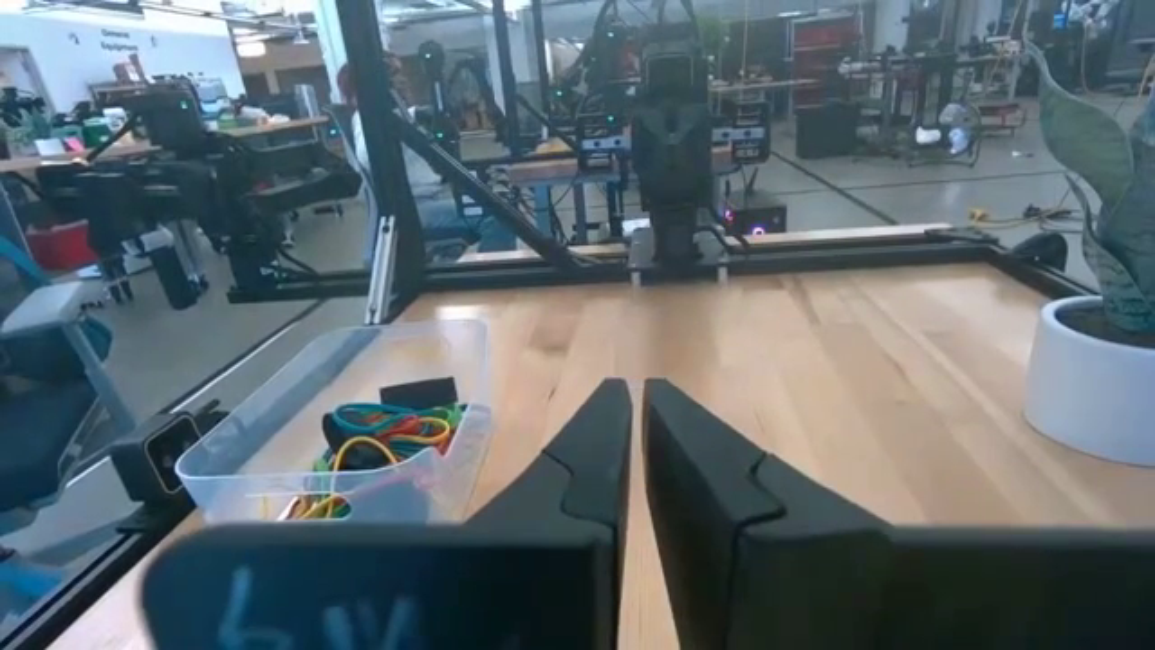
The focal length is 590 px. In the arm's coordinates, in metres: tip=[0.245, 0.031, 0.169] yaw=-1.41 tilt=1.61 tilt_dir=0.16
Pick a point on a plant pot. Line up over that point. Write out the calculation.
Plant pot: at (1089, 372)
Going straight down, the gripper lands: below the picture
Error right in the picture ≈ 0.288 m
Error up in the picture ≈ 0.225 m
Picture right, in the arm's axes = (cos(yaw), sin(yaw)) = (cos(-1.41), sin(-1.41)) = (0.160, -0.987)
Picture up, in the arm's axes = (-sin(yaw), cos(yaw)) = (0.987, 0.160)
Move = error right * picture right + error up * picture up = 0.288 * (0.160, -0.987) + 0.225 * (0.987, 0.160) = (0.268, -0.248) m
Target = tip + move = (0.245, 0.031) + (0.268, -0.248) = (0.513, -0.217) m
Distance to move = sqrt(0.268^2 + (-0.248)^2) = 0.365 m
Lined up already (within 0.02 m)? 0.365 >= 0.02, so no
